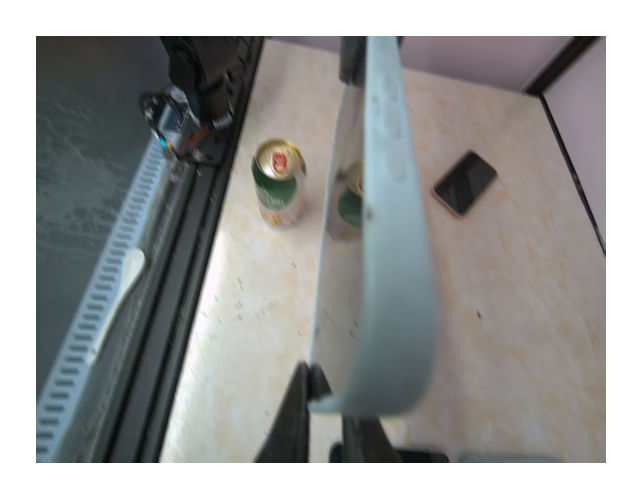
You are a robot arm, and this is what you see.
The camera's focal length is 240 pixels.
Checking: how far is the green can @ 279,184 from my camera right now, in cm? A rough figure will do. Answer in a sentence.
Judging by eye, the green can @ 279,184 is 28 centimetres from the camera.
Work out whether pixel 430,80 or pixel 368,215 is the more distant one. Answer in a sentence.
In this photo, of pixel 430,80 and pixel 368,215, the more distant one is pixel 430,80.
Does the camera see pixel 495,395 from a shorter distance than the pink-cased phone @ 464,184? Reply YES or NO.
YES.
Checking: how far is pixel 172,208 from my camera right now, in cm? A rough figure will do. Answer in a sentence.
Pixel 172,208 appears at a camera distance of 36 centimetres.
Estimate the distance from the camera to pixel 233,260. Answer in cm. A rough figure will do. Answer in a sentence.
The camera sees pixel 233,260 at a depth of 35 centimetres.
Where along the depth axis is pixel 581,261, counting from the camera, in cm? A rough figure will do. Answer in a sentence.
Pixel 581,261 lies at roughly 43 centimetres from the camera.
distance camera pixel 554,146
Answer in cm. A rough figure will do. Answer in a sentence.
Relative to the camera, pixel 554,146 sits at a depth of 53 centimetres.
